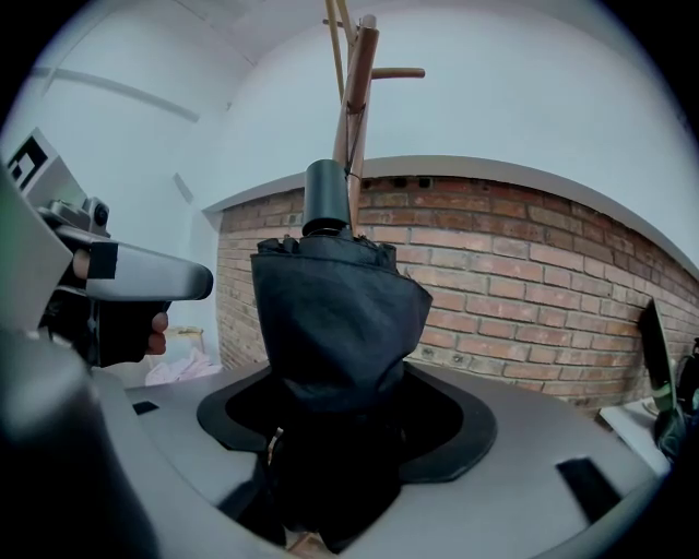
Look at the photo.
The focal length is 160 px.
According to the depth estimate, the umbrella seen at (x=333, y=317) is 7 centimeters from the camera.
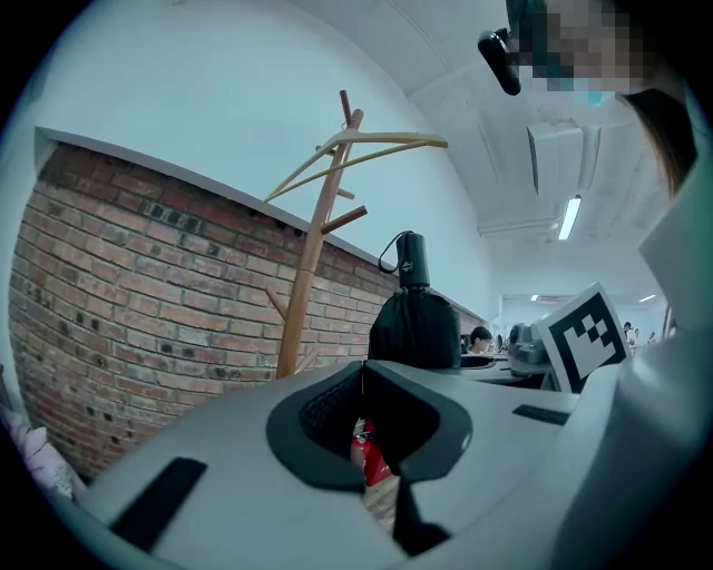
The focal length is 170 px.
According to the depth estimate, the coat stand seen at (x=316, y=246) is 30 centimeters from the camera.
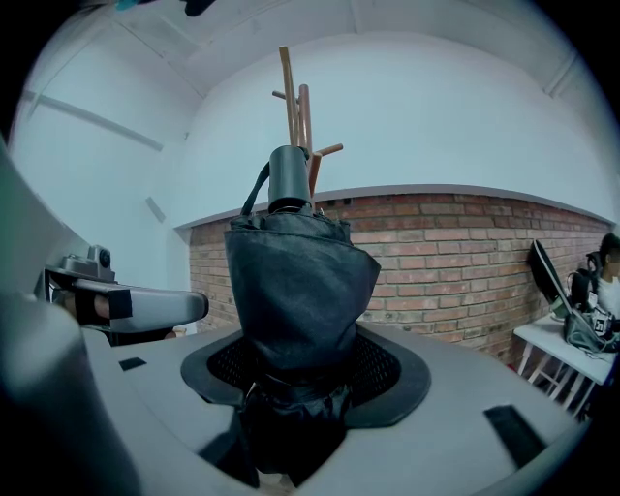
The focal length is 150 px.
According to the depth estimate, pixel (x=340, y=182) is 51 centimeters from the camera.
